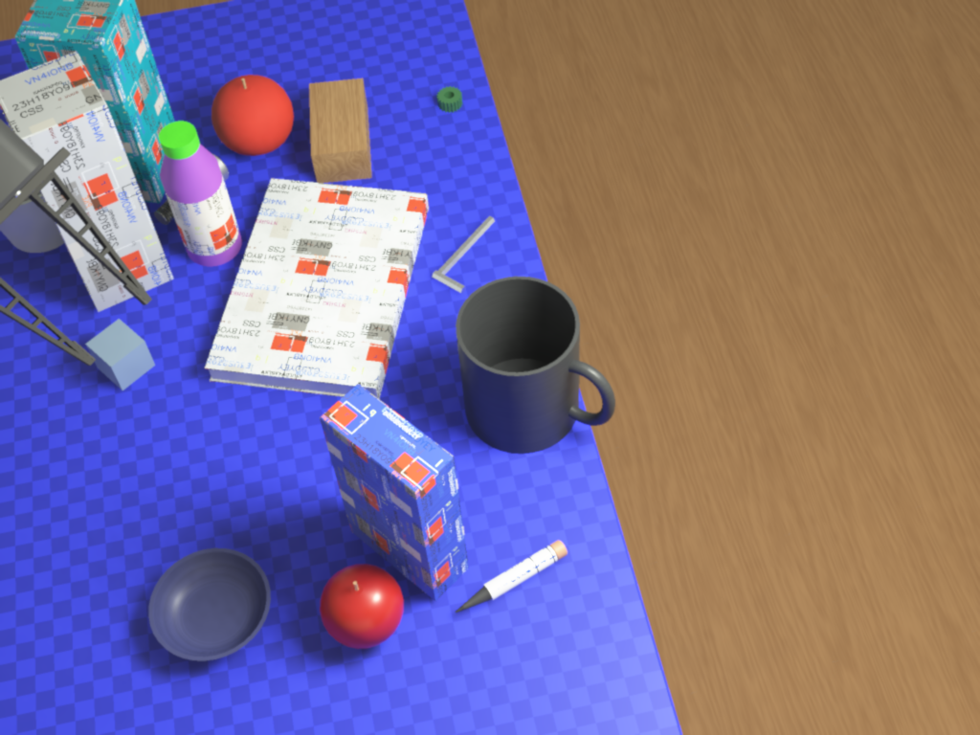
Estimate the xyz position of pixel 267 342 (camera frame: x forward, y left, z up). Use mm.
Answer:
(1120, 183, 21)

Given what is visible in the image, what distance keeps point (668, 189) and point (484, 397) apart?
4.271ft

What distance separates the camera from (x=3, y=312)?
78.7 cm

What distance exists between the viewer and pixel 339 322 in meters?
1.129

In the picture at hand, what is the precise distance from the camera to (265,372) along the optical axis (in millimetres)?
1103

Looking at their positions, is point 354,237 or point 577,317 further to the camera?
point 354,237

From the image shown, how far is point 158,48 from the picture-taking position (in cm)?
135.8

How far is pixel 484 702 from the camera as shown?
3.136ft

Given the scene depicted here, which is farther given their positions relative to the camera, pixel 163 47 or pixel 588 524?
pixel 163 47

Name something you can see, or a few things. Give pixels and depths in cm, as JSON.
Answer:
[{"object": "hex key", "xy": [458, 255], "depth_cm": 118.0}, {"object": "bottle", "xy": [198, 196], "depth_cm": 112.2}]

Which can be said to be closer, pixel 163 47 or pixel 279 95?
pixel 279 95

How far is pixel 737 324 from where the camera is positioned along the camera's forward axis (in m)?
2.082

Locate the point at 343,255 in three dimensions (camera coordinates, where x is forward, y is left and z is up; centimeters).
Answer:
(116.9, 12.6, 9.7)

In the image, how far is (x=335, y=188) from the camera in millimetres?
1214

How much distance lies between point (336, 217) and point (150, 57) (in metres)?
0.211

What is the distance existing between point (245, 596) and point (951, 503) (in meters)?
1.208

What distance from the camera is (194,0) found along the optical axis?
8.436 ft

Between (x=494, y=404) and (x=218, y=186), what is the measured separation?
0.312m
